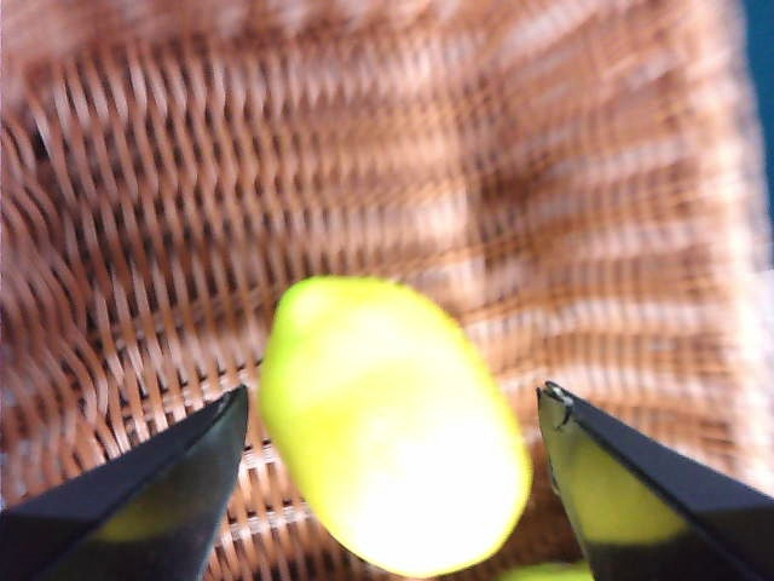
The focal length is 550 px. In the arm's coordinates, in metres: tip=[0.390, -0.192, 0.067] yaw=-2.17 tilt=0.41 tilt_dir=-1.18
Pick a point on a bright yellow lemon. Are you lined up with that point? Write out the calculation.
Bright yellow lemon: at (393, 424)
Going straight down, the gripper lands at: (395, 402)
Offset right in the image ≈ -0.003 m
Offset up in the image ≈ -0.002 m
Image right, in the arm's axes = (cos(yaw), sin(yaw)) = (cos(-2.17), sin(-2.17)) = (-0.564, -0.826)
Image up, in the arm's axes = (-sin(yaw), cos(yaw)) = (0.826, -0.564)
Move = offset right × image right + offset up × image up = -0.003 × (-0.564, -0.826) + (-0.002) × (0.826, -0.564) = (0.000, 0.004) m
New position = tip + move = (0.390, -0.192) + (0.000, 0.004) = (0.390, -0.188) m
Length of the move = √(0.000² + 0.004²) = 0.004 m
Lined up (within 0.02 m)? 0.004 < 0.02, so yes
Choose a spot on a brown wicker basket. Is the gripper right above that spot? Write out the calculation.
Brown wicker basket: at (508, 195)
Going straight down, the gripper lands at: (395, 402)
Offset right in the image ≈ 0.048 m
Offset up in the image ≈ 0.057 m
Image right, in the arm's axes = (cos(yaw), sin(yaw)) = (cos(-2.17), sin(-2.17)) = (-0.564, -0.826)
Image up, in the arm's axes = (-sin(yaw), cos(yaw)) = (0.826, -0.564)
Move = offset right × image right + offset up × image up = 0.048 × (-0.564, -0.826) + 0.057 × (0.826, -0.564) = (0.020, -0.072) m
New position = tip + move = (0.390, -0.192) + (0.020, -0.072) = (0.410, -0.264) m
Length of the move = √(0.020² + (-0.072)²) = 0.075 m
Lined up (within 0.02 m)? 0.075 ≥ 0.02, so no
